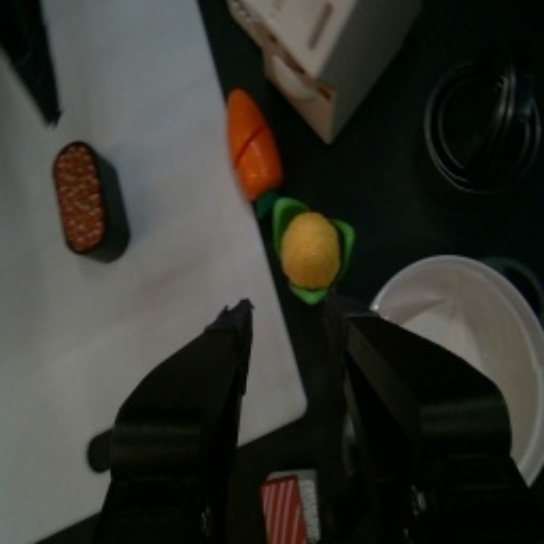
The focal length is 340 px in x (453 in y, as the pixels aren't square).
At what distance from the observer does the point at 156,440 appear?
0.192ft

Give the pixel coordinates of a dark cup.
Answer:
[487,107]

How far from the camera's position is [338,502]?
0.233 m

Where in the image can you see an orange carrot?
(253, 145)

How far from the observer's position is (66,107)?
0.300m

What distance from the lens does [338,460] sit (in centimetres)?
24.2

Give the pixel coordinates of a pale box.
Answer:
[330,54]

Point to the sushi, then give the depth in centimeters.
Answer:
(86, 196), 25.3 centimeters

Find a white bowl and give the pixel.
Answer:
(457, 341)

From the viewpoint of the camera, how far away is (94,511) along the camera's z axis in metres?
0.254

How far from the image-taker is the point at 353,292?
0.253 metres

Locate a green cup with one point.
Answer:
(313, 249)
